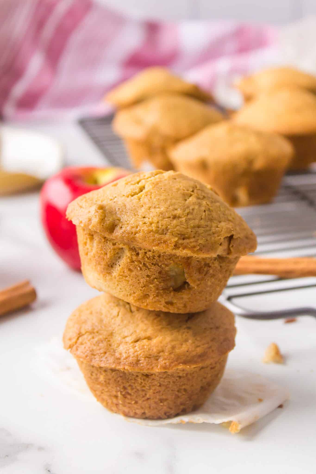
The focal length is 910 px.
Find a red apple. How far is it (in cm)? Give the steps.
Position in the image: (62, 199)
Opposite edges: (52, 247), (86, 166)
Span in the image = sqrt((86 - 52)^2 + (247 - 166)^2) = 88 px
Actual span: about 4.8 cm
Depth = focal length * actual span / span in the image = 910 * 4.8 / 88 = 49.6 cm
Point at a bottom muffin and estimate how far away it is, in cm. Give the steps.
Position in the image: (148, 356)
Opposite edges: (65, 346), (225, 363)
Span in the image = sqrt((225 - 65)^2 + (363 - 346)^2) = 161 px
Actual span: about 6.1 cm
Depth = focal length * actual span / span in the image = 910 * 6.1 / 161 = 34.5 cm
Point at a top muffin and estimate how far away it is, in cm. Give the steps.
Position in the image: (165, 215)
Opposite edges: (72, 201), (253, 232)
Span in the image = sqrt((253 - 72)^2 + (232 - 201)^2) = 184 px
Actual span: about 6.7 cm
Depth = focal length * actual span / span in the image = 910 * 6.7 / 184 = 33.1 cm
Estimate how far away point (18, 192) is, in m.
0.63
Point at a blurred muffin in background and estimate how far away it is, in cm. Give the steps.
Position in the image: (235, 162)
Opposite edges: (170, 151), (285, 169)
Span in the image = sqrt((285 - 170)^2 + (169 - 151)^2) = 116 px
Actual span: about 7.3 cm
Depth = focal length * actual span / span in the image = 910 * 7.3 / 116 = 57.3 cm
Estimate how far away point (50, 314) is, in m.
0.44
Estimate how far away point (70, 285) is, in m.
0.47
